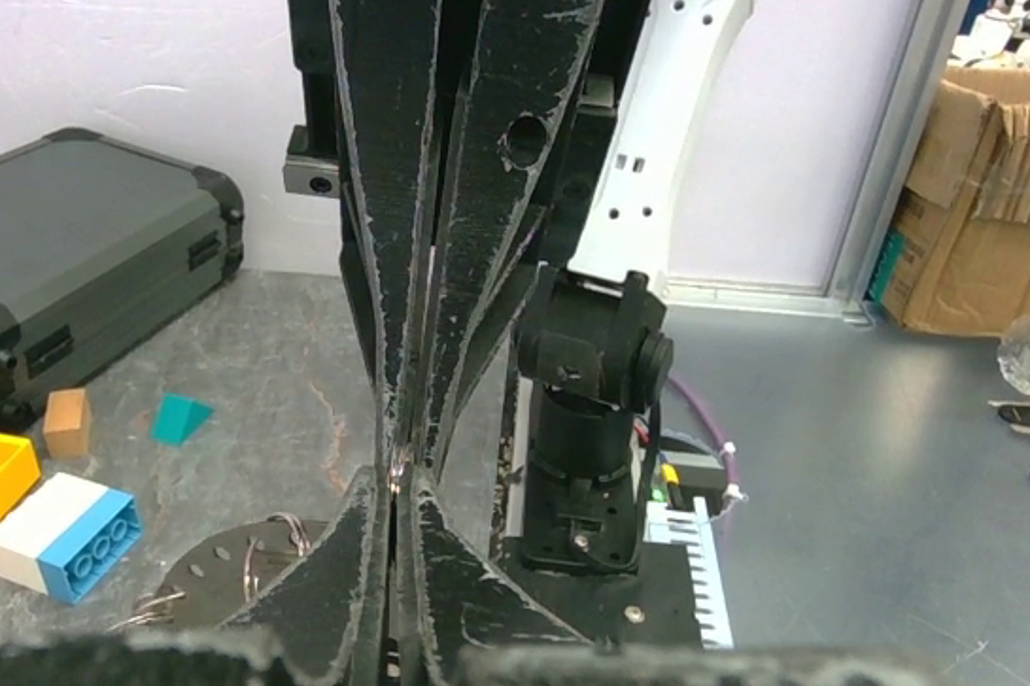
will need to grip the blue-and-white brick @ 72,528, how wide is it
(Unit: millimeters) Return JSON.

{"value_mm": 72}

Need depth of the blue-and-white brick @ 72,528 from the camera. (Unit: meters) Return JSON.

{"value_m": 0.469}

